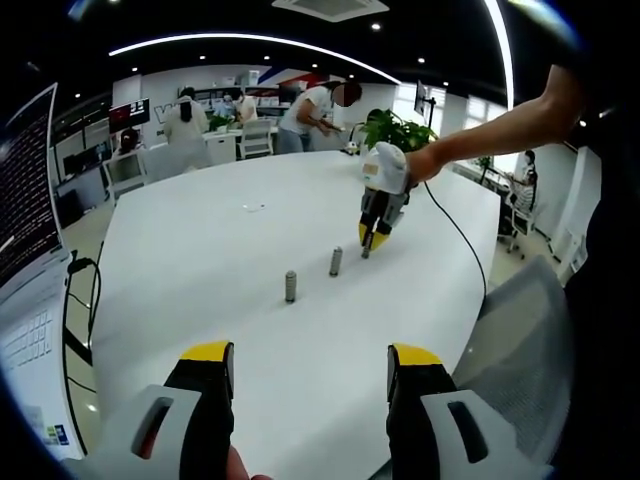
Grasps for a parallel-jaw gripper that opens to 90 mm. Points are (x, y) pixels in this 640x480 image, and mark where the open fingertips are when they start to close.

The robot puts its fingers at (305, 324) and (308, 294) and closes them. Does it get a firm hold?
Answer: No

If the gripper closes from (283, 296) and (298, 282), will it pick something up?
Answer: Yes

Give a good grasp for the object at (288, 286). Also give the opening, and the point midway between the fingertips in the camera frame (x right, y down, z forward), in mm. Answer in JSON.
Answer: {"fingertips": [[275, 289], [307, 289]], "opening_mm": 46, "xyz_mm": [-36, 58, 302]}

